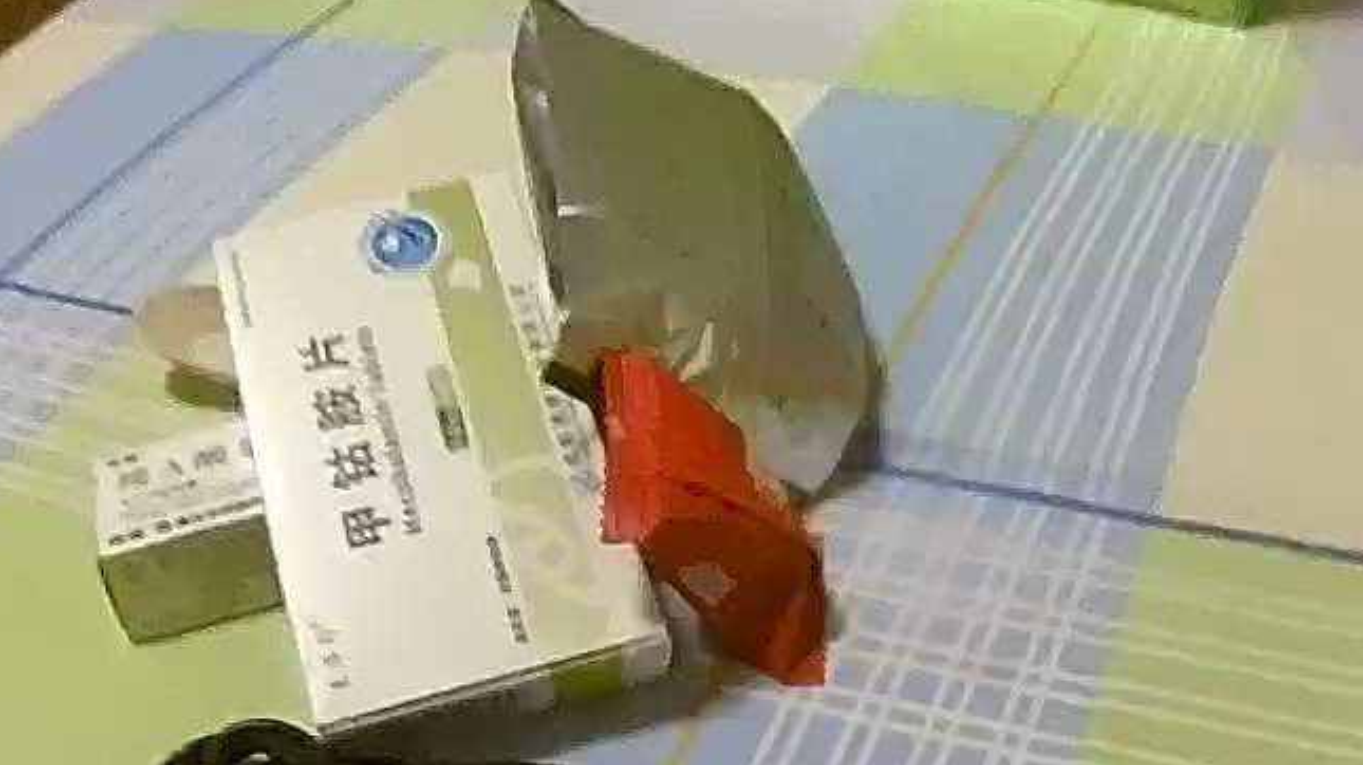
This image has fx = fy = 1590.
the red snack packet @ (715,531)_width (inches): 1.1
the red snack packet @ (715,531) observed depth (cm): 30.7
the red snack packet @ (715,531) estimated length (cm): 6.2
